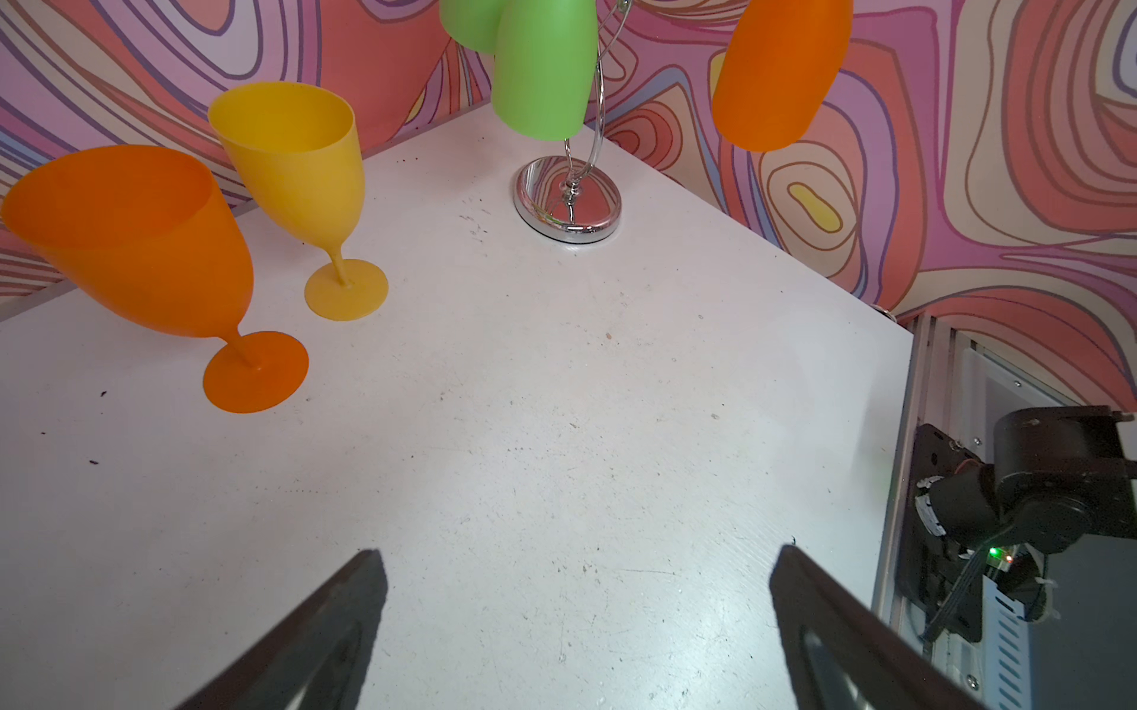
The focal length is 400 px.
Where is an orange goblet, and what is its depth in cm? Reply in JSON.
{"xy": [124, 213], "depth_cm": 23.6}
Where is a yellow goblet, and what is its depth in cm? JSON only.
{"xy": [282, 124], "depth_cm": 29.5}
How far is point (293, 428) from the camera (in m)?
0.325
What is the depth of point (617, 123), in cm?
70.6
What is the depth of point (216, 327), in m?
0.264
